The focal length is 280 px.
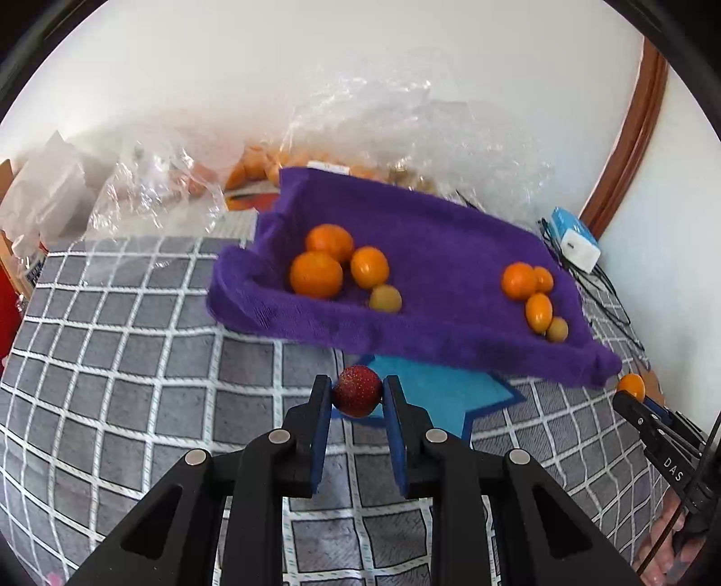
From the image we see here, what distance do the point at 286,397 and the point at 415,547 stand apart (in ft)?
0.404

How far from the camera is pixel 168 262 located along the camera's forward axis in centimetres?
20.4

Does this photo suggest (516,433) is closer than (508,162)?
Yes

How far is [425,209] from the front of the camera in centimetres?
31.6

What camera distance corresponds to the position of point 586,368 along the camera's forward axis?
0.654ft

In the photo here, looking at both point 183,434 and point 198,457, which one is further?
point 183,434

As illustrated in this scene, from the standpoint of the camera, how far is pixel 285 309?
0.169 m

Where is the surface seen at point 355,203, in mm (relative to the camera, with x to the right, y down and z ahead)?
(-1, -125, 302)

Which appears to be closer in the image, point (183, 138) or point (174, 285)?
point (174, 285)

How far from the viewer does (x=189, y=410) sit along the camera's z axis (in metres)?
0.138

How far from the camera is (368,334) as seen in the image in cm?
18.0

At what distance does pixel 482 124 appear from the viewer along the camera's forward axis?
0.351 meters

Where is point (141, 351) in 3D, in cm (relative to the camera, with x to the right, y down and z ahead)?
(-15.5, 2.8, 15.4)

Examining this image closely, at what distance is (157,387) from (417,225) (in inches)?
12.17

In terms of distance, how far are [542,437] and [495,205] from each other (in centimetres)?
36.4

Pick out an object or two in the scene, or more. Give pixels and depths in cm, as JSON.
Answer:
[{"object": "purple towel-lined tray", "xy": [428, 244], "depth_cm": 29.6}, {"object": "small red fruit", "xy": [357, 390], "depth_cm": 11.5}]

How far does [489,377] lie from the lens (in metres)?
0.203

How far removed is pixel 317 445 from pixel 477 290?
23.7 cm
